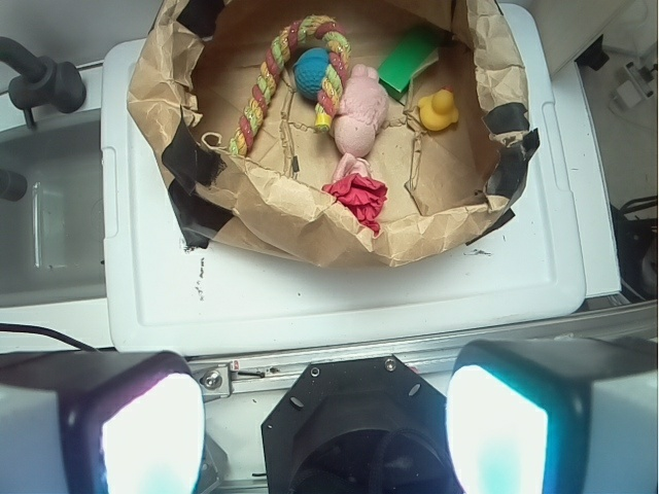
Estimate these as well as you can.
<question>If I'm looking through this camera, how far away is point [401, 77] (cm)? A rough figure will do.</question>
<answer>around 28 centimetres</answer>
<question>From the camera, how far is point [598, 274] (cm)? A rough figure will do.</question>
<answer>around 28 centimetres</answer>
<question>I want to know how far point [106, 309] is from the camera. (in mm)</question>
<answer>around 296 millimetres</answer>
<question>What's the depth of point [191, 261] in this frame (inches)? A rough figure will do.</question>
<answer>around 11 inches</answer>
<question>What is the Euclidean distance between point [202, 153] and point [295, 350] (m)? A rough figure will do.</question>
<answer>around 0.17 metres</answer>
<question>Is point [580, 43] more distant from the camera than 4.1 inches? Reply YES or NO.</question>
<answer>YES</answer>
